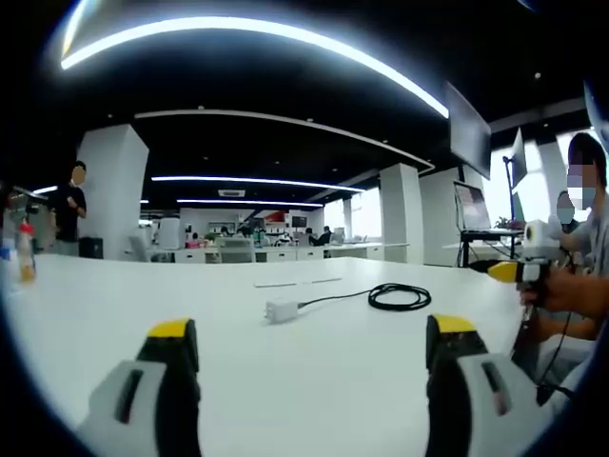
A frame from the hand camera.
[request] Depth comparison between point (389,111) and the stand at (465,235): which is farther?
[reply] Point (389,111).
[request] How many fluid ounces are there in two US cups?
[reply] Two US cups contain 16 US fluid ounces.
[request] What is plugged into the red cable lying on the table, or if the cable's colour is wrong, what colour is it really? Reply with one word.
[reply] Black
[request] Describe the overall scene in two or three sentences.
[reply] A wide-angle view looks across a white tabletop in an open office with a dark ceiling and long strip lights. Two gripper fingers with yellow tips reach in from the bottom, and a few items lie on the table. People are visible at the left, at the right and in the background, along with desks and screens.
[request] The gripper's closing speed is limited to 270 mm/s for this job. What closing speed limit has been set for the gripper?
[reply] 270 mm/s
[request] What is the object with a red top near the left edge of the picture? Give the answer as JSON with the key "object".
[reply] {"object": "bottle"}
